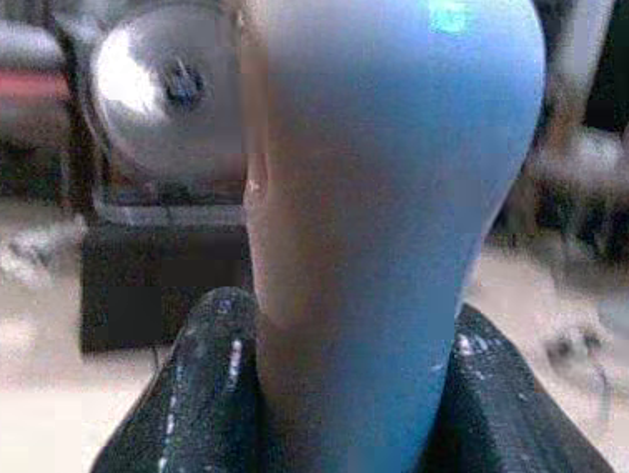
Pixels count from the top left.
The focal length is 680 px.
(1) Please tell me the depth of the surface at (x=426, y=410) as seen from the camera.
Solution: 68 mm.
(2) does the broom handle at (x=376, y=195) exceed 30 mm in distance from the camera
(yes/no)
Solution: Yes.
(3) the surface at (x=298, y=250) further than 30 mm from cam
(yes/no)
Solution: Yes.
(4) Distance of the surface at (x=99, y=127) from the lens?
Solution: 1345 mm.
